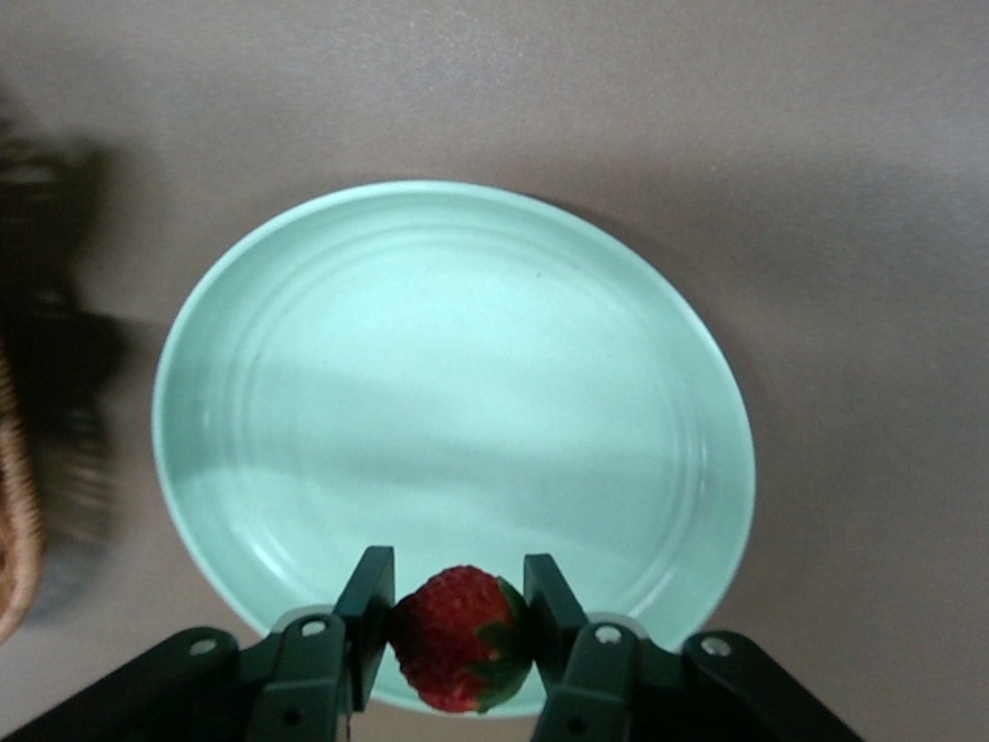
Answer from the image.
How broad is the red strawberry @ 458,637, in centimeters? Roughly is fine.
3 centimeters.
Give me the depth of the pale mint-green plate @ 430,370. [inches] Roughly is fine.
8 inches.
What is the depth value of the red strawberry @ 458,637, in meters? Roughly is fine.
0.13 meters.
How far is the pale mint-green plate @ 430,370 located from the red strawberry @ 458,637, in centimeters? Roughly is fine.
10 centimeters.
